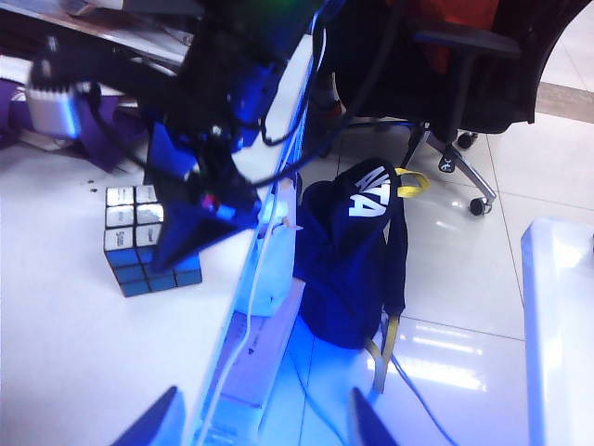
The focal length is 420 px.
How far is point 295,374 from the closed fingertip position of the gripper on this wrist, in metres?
0.958

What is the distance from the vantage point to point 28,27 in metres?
0.412

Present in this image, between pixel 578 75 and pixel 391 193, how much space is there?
1.958 meters

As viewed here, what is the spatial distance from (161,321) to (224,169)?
0.457ft

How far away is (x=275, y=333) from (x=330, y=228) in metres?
0.246

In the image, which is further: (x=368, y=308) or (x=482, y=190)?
(x=482, y=190)

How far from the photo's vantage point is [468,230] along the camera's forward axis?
4.569 feet

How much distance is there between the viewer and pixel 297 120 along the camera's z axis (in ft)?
1.590

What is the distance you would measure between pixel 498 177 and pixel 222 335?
1540 millimetres

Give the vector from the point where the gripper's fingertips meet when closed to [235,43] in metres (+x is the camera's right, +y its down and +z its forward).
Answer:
(-0.027, -0.133, 0.128)

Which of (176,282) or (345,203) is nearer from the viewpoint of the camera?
(176,282)

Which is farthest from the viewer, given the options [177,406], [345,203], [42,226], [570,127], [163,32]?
[570,127]

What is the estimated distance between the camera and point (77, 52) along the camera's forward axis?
0.727ft

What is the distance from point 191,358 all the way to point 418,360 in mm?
906

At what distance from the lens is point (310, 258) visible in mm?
902

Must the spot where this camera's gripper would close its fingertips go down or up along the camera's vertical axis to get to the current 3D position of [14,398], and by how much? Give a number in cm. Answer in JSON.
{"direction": "down", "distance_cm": 7.0}

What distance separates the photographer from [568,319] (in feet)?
1.157

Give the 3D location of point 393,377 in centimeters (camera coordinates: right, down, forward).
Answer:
(21.9, 37.7, 103.8)

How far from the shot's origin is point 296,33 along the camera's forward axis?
0.760ft

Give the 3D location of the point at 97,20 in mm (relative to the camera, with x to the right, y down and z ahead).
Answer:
(-226, -222, 463)

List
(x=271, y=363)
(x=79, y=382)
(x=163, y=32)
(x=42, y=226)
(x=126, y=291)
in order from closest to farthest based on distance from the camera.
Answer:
1. (x=79, y=382)
2. (x=126, y=291)
3. (x=42, y=226)
4. (x=163, y=32)
5. (x=271, y=363)

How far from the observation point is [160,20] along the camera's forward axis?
496 millimetres

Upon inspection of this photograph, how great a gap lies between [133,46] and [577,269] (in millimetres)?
491

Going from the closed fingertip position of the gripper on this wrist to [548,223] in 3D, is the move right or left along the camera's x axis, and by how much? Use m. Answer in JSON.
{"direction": "right", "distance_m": 0.252}

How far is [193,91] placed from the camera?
23.5cm

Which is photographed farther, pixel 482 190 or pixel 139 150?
pixel 482 190

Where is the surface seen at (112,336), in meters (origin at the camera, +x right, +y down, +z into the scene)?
(-0.132, 0.078, 0.292)
